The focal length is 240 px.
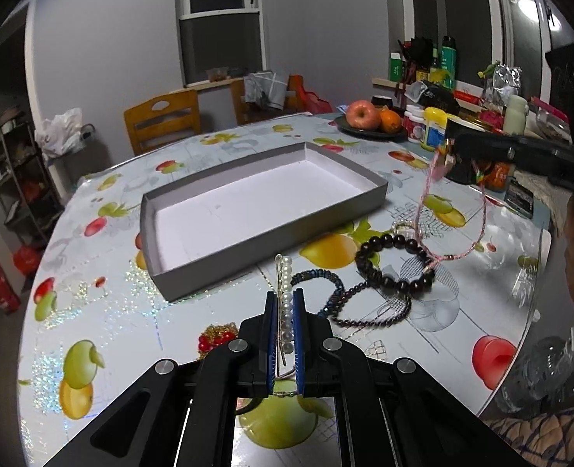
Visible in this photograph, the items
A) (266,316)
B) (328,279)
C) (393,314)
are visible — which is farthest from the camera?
(328,279)

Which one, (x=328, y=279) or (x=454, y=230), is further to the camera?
(x=454, y=230)

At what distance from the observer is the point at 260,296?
207 mm

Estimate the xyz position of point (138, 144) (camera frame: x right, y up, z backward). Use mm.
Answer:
(-790, 480, -1036)

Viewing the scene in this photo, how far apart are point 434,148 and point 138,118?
130.3 cm

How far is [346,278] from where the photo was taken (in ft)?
0.714

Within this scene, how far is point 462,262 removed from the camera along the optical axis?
21.9 cm

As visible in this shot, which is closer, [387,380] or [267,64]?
[387,380]

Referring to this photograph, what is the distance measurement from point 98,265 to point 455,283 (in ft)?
1.399

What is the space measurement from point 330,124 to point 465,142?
23.47 inches

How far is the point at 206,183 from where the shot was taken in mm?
354

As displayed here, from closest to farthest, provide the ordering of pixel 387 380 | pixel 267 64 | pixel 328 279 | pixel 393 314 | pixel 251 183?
pixel 387 380 → pixel 393 314 → pixel 328 279 → pixel 251 183 → pixel 267 64

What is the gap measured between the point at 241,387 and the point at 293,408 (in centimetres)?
9.6

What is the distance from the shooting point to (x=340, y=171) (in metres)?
0.362

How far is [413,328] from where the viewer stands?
168 mm

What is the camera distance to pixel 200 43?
1022mm

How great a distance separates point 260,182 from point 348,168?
0.137 m

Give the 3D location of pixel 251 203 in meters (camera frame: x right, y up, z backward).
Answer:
(-0.049, 0.042, -0.326)

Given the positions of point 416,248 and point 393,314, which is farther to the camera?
point 416,248

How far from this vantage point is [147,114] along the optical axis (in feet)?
3.249

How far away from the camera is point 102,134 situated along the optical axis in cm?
96.5

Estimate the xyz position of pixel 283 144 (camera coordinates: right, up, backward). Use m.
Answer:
(-0.008, 0.205, -0.524)

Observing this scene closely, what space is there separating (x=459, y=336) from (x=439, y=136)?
0.468 metres
